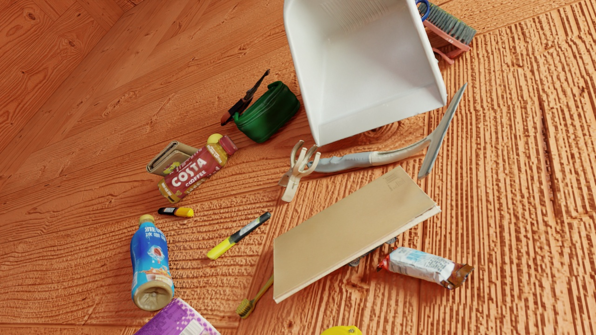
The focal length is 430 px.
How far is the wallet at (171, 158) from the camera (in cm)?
89.3
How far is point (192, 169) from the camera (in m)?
0.847
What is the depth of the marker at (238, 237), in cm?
69.8
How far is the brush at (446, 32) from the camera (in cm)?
72.3
